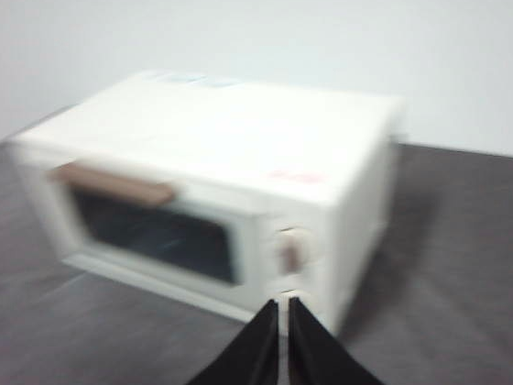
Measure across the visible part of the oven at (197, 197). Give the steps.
Actual size ≈ 28.2 cm
Edge pixels: (184, 301), (213, 79)
Apparent size = √((213 - 184)² + (301 - 79)²) = 224 px
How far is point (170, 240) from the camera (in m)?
0.449
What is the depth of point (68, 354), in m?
0.455
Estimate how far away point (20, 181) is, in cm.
75.4
